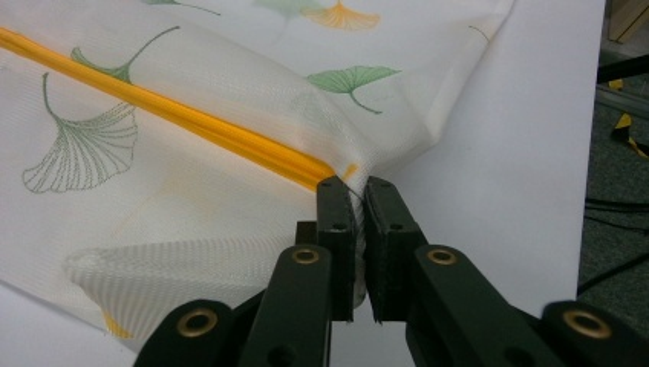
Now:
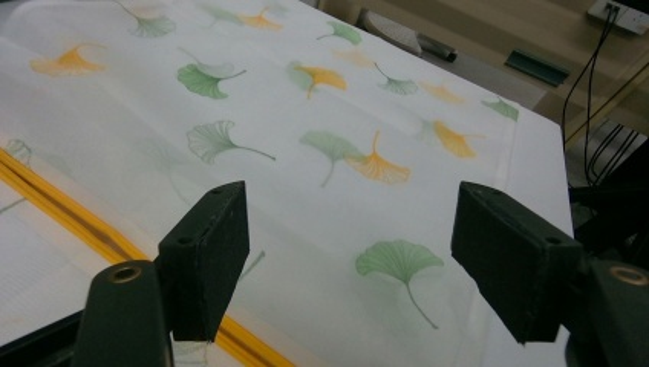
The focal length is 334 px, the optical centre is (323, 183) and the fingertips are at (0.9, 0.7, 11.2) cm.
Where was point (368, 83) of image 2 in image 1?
out of view
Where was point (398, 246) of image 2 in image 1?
[351, 71]
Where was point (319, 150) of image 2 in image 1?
[271, 9]
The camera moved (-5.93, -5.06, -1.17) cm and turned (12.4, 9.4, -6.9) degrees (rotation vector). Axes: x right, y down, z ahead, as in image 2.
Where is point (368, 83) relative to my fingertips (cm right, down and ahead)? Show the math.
Match in image 1: out of view, so can't triangulate
Depth ~ 34.4 cm
Right of the camera = (x - centre x) * depth / focal length = (368 - 323) * 34.4 / 334 = 4.6 cm
Down from the camera = (y - centre y) * depth / focal length = (83 - 183) * 34.4 / 334 = -10.3 cm
From the fingertips = (right, down, depth) - fingertips = (4.6, -10.3, 34.4) - (0.9, 0.7, 11.2) = (3.7, -11.0, 23.2) cm
Is that point where the fingertips would close? no
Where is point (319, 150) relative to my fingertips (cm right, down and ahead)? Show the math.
Match in image 1: (271, 9)
Lens distortion: small
Corrected for the turn = (271, 9) rotated by (-12.4, -9.4, 6.9) degrees = (236, 81)
Parallax in x = 236 - 319 = -83 px
Pixels from centre = 236 - 323 = -87 px
Depth = (focal length * move right - pixels from centre * move ahead) / parallax = (334 * (-5.93) - (-87) * (-1.17)) / (-83) = (-1980.62 - 101.79) / (-83) = -2082.41 / (-83) = 25.1 cm
Right of the camera = (x - centre x) * depth / focal length = (319 - 323) * 25.1 / 334 = -0.3 cm
Down from the camera = (y - centre y) * depth / focal length = (150 - 183) * 25.1 / 334 = -2.5 cm
From the fingertips = (right, down, depth) - fingertips = (-0.3, -2.5, 25.1) - (0.9, 0.7, 11.2) = (-1.2, -3.2, 13.9) cm
Is that point where the fingertips would close? no
